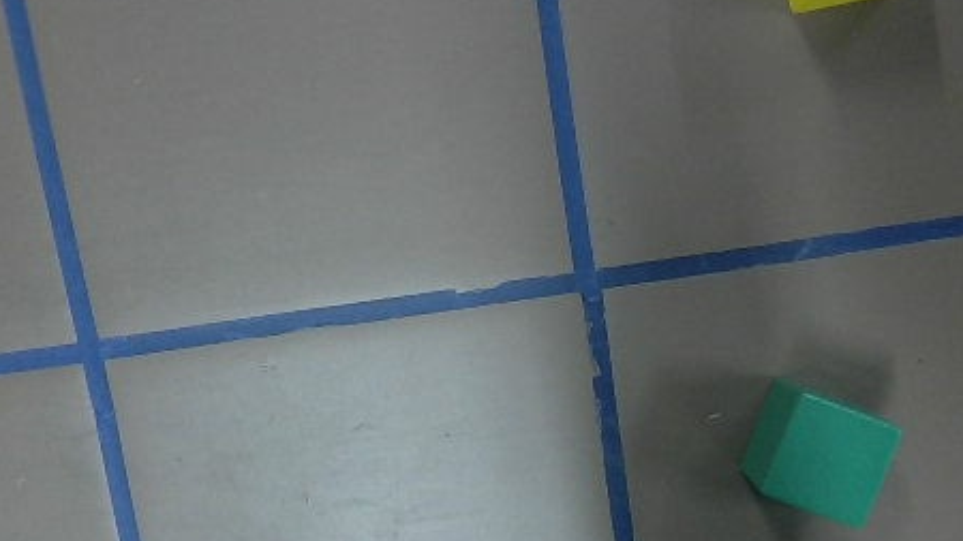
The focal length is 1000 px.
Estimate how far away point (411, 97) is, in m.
0.45
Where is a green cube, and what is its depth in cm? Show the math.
Position in the image: (820, 454)
Endpoints: (756, 430), (883, 481)
Size in pixels = √((883 - 756)² + (481 - 430)²) = 137 px
Physical size ≈ 6.1 cm
Distance = focal length · physical size / size in pixels = 1000 · 6.1 / 137 = 44.5 cm
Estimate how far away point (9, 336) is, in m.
0.47
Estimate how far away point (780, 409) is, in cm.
46.0
